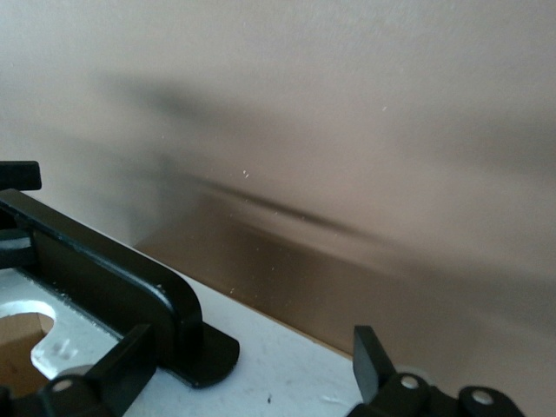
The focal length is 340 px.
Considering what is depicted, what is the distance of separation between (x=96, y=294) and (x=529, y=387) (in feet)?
0.917

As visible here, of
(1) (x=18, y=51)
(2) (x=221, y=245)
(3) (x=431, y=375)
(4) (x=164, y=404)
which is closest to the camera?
(4) (x=164, y=404)

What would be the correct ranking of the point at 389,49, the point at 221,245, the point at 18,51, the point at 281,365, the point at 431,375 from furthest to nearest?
the point at 18,51, the point at 221,245, the point at 431,375, the point at 389,49, the point at 281,365

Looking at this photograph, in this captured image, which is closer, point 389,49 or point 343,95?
point 389,49

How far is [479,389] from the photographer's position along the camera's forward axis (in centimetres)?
9.8

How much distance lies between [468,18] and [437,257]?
0.143m

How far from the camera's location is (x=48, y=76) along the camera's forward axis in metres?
0.369

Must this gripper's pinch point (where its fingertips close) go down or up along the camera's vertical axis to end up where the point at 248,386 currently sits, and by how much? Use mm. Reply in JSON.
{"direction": "down", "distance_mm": 20}

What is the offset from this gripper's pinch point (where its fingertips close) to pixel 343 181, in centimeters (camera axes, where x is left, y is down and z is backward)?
(-5.6, -8.0, -7.7)

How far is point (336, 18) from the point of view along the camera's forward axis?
20.4 cm

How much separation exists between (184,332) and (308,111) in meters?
0.163

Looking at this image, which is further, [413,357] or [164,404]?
[413,357]

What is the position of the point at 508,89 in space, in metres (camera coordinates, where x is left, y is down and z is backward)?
(-0.120, -0.063, -0.175)

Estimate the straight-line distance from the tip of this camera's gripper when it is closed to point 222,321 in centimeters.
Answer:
2.7

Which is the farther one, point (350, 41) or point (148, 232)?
point (148, 232)

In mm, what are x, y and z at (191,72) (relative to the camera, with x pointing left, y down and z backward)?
(72, -112, -272)

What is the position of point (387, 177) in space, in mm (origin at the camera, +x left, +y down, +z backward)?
(-71, -22, -224)

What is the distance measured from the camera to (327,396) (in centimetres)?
14.9

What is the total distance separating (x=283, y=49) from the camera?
227mm

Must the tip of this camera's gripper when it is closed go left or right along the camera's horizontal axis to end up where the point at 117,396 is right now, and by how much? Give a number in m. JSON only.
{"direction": "left", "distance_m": 0.045}

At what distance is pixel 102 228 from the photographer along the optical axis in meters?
0.427

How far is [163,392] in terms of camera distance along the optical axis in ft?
0.471

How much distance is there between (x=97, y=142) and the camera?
0.367m

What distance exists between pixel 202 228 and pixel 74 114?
20.0 cm

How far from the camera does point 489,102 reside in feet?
0.595

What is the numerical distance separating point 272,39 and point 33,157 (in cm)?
39.5

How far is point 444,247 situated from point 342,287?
0.287ft
